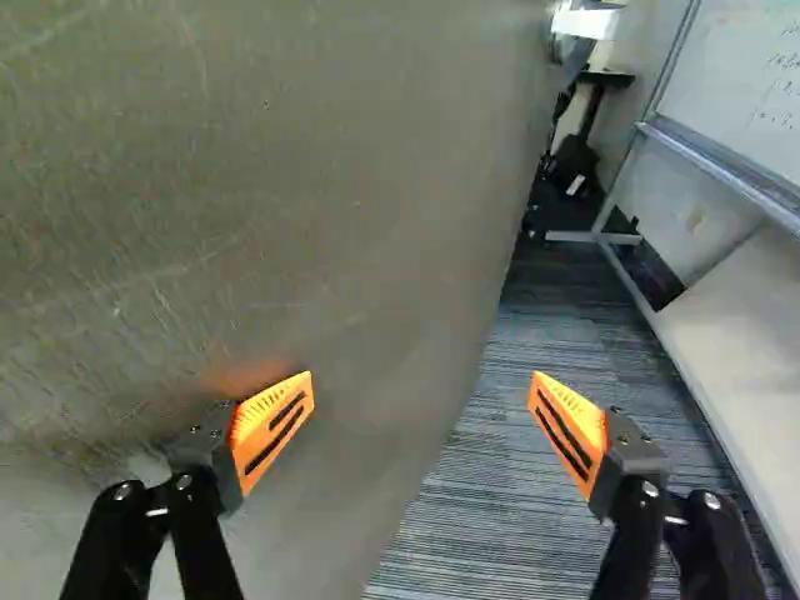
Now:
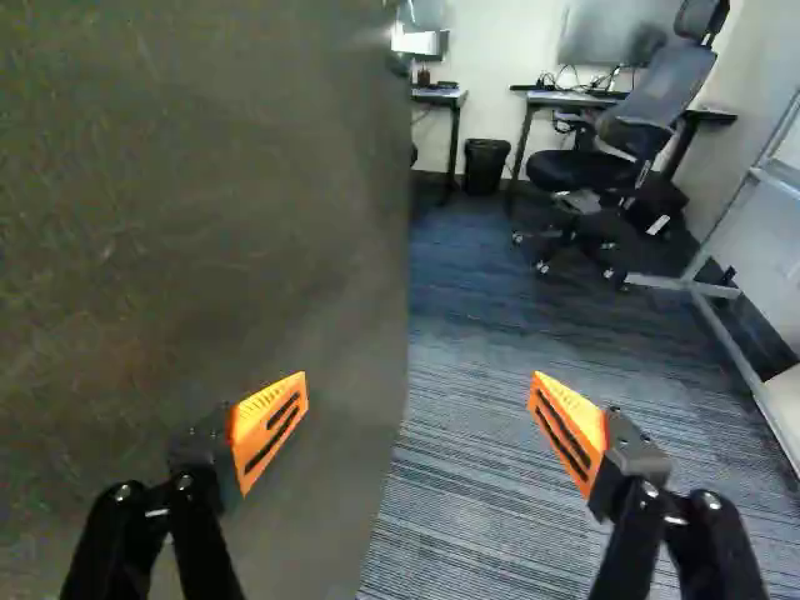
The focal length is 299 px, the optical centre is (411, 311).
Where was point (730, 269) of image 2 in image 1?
[634, 219]
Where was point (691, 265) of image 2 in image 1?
[599, 218]
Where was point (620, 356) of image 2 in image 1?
[540, 305]
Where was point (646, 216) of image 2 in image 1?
[566, 178]
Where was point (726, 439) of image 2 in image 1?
[629, 363]
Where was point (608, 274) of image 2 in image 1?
[531, 234]
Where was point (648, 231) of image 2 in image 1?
[567, 192]
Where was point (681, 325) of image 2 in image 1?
[593, 272]
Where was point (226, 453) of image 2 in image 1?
on the gripper
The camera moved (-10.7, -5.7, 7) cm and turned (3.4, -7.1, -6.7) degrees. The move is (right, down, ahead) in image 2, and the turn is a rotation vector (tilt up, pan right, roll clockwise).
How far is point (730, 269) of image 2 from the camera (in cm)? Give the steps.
Same point in image 1: (634, 219)
Lens distortion: too large to triangulate
Depth by eye ≈ 156.0 cm
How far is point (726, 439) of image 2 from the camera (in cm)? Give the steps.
Same point in image 1: (629, 363)
Lens distortion: too large to triangulate
Depth by eye ≈ 98.9 cm
